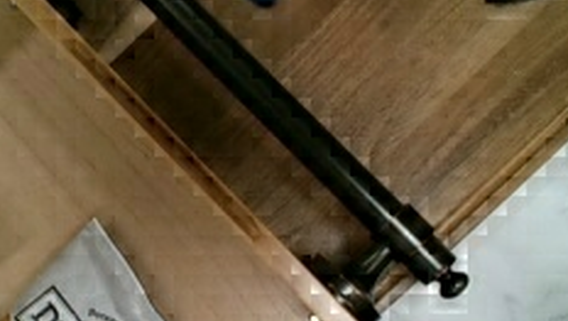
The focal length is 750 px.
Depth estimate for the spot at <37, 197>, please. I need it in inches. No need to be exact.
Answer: 17 inches.
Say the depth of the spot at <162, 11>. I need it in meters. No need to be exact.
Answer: 0.39 meters.
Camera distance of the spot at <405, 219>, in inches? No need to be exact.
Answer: 15 inches.
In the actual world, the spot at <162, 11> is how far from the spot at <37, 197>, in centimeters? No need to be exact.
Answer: 14 centimeters.
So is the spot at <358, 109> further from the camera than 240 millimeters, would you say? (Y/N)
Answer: Y.
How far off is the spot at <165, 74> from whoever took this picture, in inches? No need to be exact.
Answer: 18 inches.
